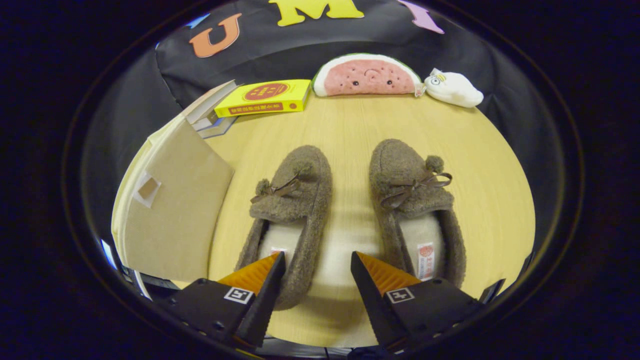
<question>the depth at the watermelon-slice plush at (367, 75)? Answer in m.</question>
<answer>0.31 meters</answer>
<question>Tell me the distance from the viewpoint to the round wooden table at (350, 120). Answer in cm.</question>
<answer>32 centimeters</answer>
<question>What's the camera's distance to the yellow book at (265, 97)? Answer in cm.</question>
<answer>35 centimeters</answer>
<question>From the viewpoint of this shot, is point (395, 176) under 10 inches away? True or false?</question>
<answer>True</answer>
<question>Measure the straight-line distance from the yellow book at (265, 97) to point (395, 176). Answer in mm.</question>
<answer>392 millimeters</answer>
